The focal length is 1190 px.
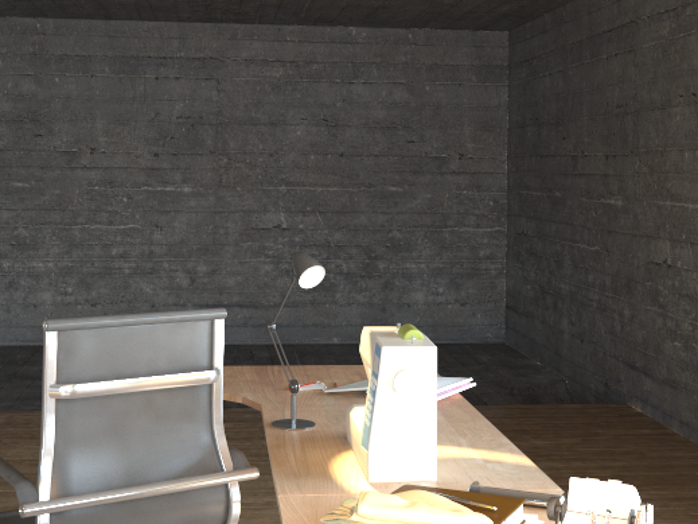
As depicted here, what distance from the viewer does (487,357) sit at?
9.19 metres

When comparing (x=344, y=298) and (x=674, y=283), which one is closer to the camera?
(x=674, y=283)

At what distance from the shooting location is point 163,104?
31.3 feet

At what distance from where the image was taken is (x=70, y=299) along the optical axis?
957 cm

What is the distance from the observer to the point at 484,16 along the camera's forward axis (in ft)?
29.0

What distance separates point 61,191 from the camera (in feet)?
31.1

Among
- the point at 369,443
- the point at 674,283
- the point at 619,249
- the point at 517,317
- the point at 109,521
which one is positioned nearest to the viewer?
the point at 369,443

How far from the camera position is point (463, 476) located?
2.41 meters

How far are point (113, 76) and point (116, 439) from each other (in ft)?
23.5

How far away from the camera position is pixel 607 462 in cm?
561

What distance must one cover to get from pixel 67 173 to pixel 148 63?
3.54ft

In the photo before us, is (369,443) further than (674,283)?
No

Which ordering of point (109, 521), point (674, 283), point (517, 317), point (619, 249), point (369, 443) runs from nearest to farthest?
point (369, 443), point (109, 521), point (674, 283), point (619, 249), point (517, 317)

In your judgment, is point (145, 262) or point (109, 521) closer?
point (109, 521)

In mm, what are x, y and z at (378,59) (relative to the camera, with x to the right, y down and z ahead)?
(244, -1663, 9683)

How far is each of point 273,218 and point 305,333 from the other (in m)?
0.97

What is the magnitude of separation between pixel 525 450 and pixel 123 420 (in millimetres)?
3450

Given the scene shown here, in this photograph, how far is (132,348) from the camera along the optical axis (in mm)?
2708

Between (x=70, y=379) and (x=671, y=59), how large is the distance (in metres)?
4.48

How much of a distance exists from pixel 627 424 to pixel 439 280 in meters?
3.60

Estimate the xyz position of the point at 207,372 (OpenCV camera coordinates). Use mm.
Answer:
(-325, 251, 2786)

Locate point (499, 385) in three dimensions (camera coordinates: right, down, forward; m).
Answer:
(1.02, 0.83, 8.14)

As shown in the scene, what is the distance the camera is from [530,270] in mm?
9144
